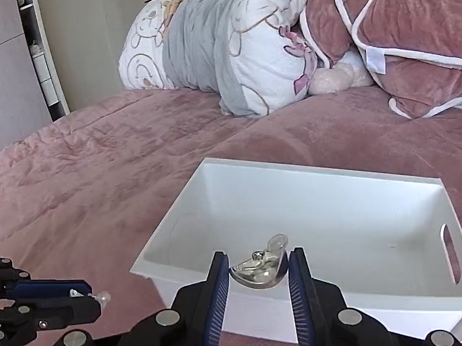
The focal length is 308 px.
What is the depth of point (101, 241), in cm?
37.0
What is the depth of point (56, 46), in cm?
202.3
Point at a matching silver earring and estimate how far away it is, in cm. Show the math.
Location: (260, 269)
Edges: (242, 285), (286, 252)
Span in the image = √((286 - 242)² + (285 - 252)²) = 55 px
Physical span ≈ 2.4 cm
Distance from the camera = focal length · physical span / span in the image = 308 · 2.4 / 55 = 13.4 cm
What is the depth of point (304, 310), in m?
0.088
